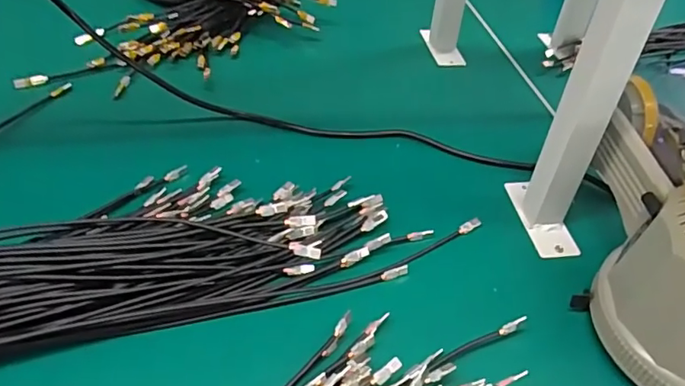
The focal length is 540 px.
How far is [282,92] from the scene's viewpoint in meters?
0.65

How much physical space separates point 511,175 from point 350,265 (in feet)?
0.68

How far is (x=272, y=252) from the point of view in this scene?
440 millimetres

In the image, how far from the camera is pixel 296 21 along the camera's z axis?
0.74m

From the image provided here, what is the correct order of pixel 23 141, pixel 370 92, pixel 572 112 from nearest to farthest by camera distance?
pixel 572 112
pixel 23 141
pixel 370 92

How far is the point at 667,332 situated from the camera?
35.4 centimetres

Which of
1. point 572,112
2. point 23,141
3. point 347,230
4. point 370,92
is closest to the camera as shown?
point 572,112

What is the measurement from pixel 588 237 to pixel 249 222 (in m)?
0.30

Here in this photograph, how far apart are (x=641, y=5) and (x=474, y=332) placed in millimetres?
254

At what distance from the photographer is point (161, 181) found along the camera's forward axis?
522 millimetres

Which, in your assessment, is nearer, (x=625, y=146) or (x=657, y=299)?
(x=657, y=299)

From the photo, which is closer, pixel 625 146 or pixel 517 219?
pixel 625 146

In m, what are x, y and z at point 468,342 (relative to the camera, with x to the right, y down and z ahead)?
(0.093, 0.110, 0.388)

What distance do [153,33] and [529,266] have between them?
52.6cm

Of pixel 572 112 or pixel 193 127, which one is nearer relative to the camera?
pixel 572 112

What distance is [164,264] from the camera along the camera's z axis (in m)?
0.42

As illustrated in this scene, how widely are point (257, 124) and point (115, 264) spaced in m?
0.23

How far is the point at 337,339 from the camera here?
0.38 meters

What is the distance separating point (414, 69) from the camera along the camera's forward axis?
714 millimetres

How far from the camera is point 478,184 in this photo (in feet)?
1.74

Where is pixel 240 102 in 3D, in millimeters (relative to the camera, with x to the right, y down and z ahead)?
(-113, -100, 623)

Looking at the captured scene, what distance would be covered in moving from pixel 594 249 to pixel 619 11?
0.21m

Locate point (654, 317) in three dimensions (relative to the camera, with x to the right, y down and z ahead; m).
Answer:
(0.216, 0.087, 0.359)
